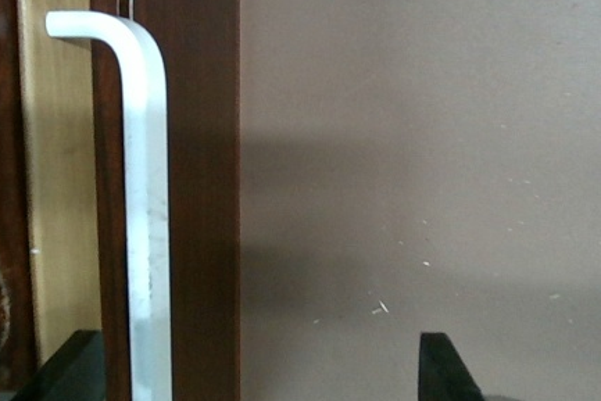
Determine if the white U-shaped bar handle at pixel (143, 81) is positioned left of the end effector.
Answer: Yes.
